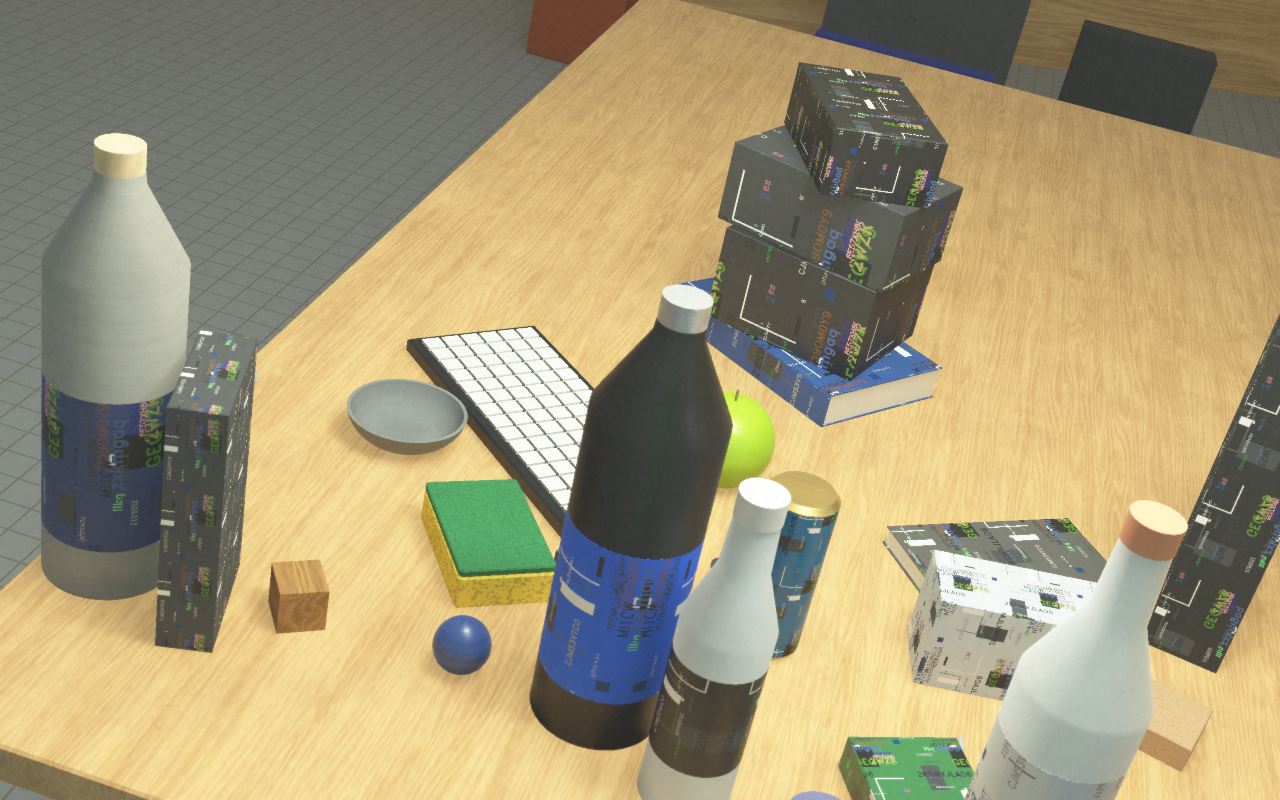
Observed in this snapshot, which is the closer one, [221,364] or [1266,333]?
[221,364]

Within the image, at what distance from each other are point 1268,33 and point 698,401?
4.650 m

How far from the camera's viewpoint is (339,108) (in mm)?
3518

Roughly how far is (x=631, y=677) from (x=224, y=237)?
2075 millimetres

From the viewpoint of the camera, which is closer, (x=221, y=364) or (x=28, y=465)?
(x=221, y=364)

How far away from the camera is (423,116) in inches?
140.63

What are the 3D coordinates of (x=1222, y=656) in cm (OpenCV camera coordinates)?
(45.0, 19.8, 122.6)

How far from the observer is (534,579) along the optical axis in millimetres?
1135

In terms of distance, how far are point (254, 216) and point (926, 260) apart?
5.936ft

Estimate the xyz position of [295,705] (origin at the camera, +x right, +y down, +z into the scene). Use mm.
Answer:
(-220, 195, 1012)

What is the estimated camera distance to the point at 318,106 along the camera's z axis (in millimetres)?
3504

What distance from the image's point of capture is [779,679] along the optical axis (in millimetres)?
1127

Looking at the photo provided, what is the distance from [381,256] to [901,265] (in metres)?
0.516

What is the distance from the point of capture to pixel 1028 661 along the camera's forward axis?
873mm

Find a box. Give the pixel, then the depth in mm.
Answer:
(984, 621), 1121 mm

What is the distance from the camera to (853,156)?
4.496ft

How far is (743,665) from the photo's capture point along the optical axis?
92.6 centimetres

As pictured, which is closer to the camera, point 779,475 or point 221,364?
point 221,364
